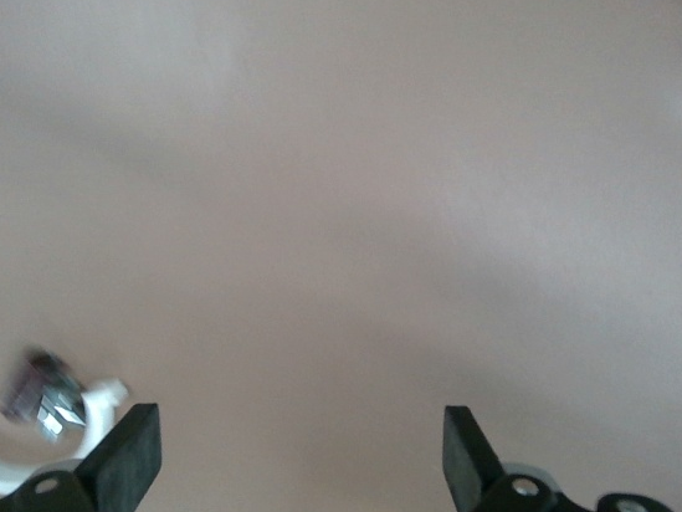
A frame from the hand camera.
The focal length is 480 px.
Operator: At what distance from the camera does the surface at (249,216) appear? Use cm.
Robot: That's 42.9 cm.
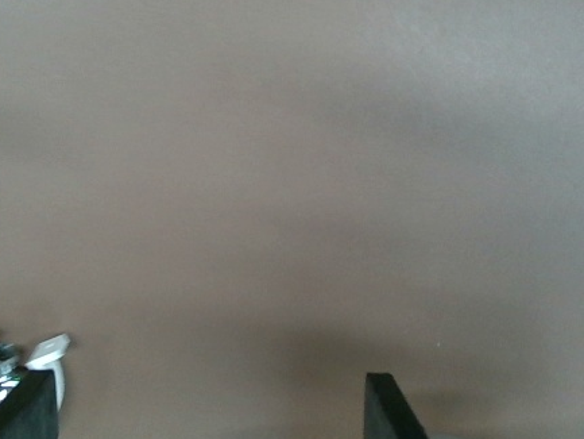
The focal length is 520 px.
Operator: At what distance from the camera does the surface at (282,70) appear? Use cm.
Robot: That's 37.1 cm.
